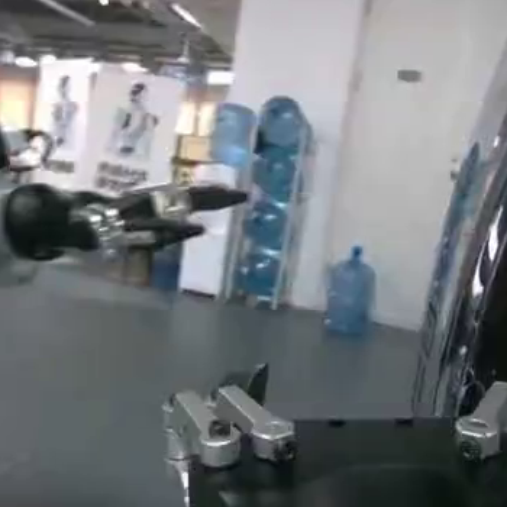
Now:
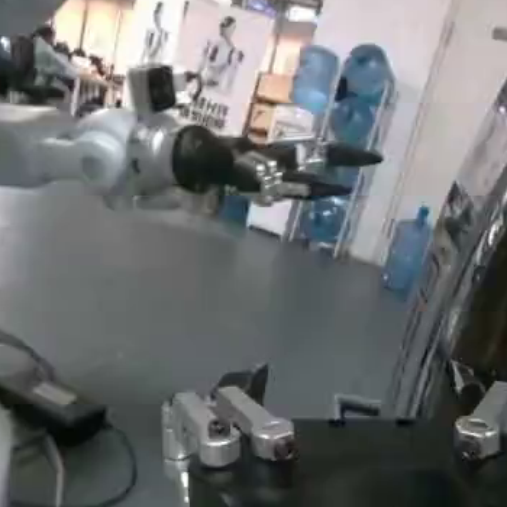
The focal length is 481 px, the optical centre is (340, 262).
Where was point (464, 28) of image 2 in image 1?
[370, 72]
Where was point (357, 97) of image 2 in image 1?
[275, 148]
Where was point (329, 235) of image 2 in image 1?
[266, 287]
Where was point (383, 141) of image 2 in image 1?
[308, 187]
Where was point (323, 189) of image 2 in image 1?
[171, 233]
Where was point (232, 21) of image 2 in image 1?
[142, 87]
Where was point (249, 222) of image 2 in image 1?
[182, 286]
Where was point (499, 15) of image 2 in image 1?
[403, 59]
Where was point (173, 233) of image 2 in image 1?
[97, 308]
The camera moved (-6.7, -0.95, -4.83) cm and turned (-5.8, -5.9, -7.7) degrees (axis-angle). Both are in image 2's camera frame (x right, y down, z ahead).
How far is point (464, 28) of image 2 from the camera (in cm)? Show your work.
Match in image 1: (370, 72)
Lens distortion: small
Corrected for the turn = (370, 72) rotated by (5.8, 5.9, 7.7) degrees = (453, 20)
Disparity in x = 453 − 464 = -11 px
Pixels from centre = 453 − 340 = 113 px
Depth = (focal length × move right − pixels from centre × move ahead) ÷ disparity = (481 × (-6.7) − 113 × (-4.83)) ÷ (-11) = (-3222.7 − (-545.79)) ÷ (-11) = -2676.91 ÷ (-11) = 243.4 cm
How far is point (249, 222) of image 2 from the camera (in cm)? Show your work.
Match in image 1: (182, 286)
Lens distortion: small
Corrected for the turn = (182, 286) rotated by (5.8, 5.9, 7.7) degrees = (236, 220)
Disparity in x = 236 − 249 = -13 px
Pixels from centre = 236 − 340 = -104 px
Depth = (focal length × move right − pixels from centre × move ahead) ÷ disparity = (481 × (-6.7) − (-104) × (-4.83)) ÷ (-13) = (-3222.7 − 502.32) ÷ (-13) = -3725.02 ÷ (-13) = 286.5 cm
